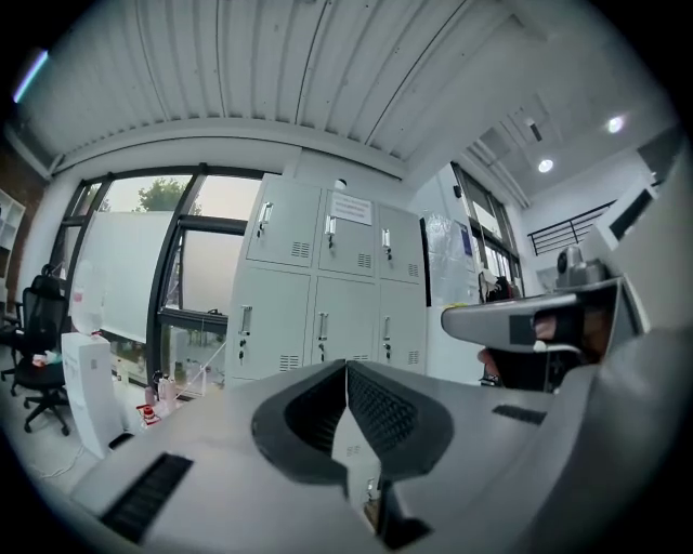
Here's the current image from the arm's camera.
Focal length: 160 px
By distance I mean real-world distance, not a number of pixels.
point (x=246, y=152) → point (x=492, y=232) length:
4.69 meters
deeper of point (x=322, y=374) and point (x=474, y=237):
point (x=474, y=237)
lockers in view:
YES
